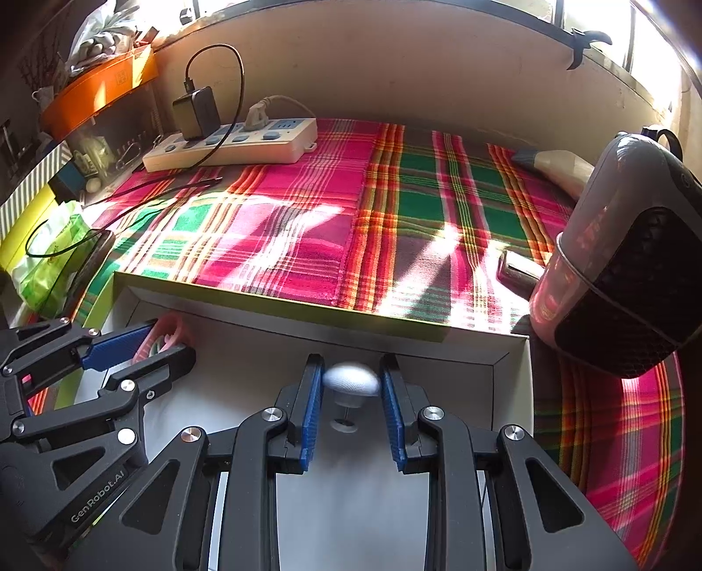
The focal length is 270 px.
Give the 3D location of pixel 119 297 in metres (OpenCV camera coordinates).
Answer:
(-0.158, 0.002, 0.137)

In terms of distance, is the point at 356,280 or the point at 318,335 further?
the point at 356,280

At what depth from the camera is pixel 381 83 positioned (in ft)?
0.964

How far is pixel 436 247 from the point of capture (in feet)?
0.580

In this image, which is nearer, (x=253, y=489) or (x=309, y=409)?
(x=253, y=489)

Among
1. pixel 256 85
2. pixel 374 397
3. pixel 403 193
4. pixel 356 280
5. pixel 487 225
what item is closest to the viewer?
pixel 374 397

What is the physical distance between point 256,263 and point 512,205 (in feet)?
0.757

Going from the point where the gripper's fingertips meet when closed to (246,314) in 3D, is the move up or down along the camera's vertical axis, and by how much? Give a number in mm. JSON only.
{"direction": "up", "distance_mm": 27}

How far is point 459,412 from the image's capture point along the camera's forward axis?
0.380ft

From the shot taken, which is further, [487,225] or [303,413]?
[487,225]

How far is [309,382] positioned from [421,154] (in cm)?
26.4

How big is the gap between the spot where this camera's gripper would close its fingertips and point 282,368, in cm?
3.5

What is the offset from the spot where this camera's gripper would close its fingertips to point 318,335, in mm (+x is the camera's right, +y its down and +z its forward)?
(-16, -16, 3)

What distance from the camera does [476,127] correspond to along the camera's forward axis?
305 mm

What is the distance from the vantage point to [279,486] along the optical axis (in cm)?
10.0

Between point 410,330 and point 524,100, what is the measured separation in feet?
1.263

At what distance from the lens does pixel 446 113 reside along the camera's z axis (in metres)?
0.304

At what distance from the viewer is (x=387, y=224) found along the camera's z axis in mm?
191

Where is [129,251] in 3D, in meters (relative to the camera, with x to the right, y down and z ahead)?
(-0.209, -0.041, 0.192)

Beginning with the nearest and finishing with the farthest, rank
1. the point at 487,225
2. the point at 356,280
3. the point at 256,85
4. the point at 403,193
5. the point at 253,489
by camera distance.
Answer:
the point at 253,489, the point at 356,280, the point at 487,225, the point at 403,193, the point at 256,85

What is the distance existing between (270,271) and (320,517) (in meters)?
0.145

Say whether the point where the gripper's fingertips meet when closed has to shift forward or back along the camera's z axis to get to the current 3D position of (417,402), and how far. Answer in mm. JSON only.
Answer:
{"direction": "back", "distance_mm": 43}

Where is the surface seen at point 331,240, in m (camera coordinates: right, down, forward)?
(-0.012, -0.037, 0.183)

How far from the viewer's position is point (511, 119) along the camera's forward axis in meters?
0.274

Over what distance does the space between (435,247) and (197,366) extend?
0.168m

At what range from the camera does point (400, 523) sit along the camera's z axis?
88 mm

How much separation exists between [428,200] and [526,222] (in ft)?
0.312
